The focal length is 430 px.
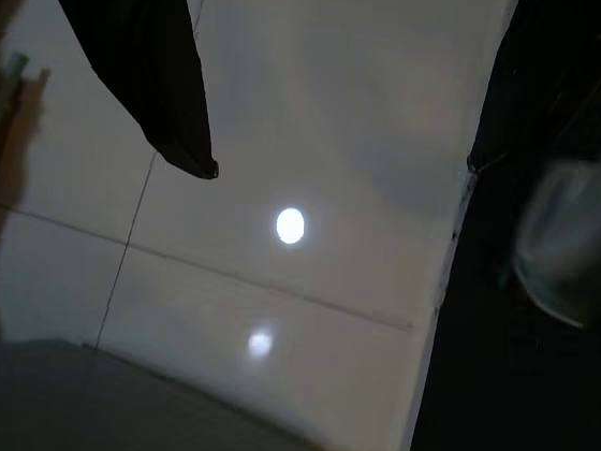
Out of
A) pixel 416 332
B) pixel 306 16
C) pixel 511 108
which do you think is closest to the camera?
pixel 511 108

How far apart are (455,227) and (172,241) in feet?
1.600

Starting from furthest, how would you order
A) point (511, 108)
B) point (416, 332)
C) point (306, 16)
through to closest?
point (306, 16)
point (416, 332)
point (511, 108)

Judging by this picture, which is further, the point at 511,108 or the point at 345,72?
the point at 345,72

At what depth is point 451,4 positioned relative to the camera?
0.776 m

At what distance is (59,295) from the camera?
0.822m

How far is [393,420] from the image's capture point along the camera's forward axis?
0.583 meters

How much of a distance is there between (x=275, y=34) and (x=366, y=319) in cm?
56.2

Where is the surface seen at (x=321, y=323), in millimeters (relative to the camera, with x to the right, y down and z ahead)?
(32, 149, 647)

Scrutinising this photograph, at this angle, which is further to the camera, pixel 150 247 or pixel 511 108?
pixel 150 247

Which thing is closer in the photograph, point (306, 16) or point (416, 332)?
point (416, 332)

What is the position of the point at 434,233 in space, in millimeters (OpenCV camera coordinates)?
(200, 12, 635)

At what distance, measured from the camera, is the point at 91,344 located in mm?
790

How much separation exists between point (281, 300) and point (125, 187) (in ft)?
1.262

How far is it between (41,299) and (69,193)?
0.699 feet

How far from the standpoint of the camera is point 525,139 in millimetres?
85

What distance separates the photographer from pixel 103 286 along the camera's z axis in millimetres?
801

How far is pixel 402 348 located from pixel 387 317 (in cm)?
4.7

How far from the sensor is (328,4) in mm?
814

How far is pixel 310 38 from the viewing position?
80.8 cm

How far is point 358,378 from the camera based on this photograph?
0.607 meters

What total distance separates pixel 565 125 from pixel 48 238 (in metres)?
0.948

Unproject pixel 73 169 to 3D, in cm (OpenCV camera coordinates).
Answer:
(-45.5, -11.3, 85.7)
